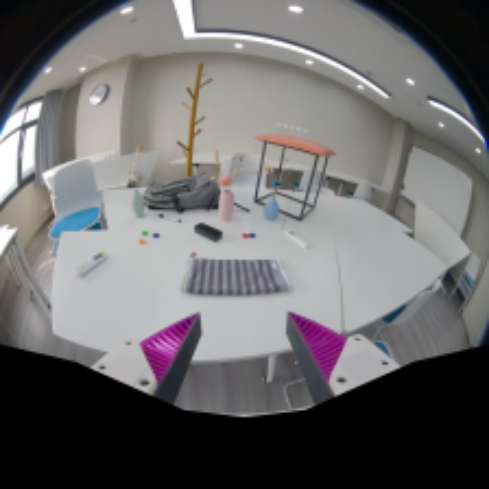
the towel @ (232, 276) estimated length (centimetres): 34.9
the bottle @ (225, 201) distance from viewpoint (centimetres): 93.8
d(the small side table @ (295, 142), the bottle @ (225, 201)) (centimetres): 48.9
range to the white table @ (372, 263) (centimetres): 84.3
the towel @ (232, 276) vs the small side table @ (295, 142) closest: towel
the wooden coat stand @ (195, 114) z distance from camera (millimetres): 1218
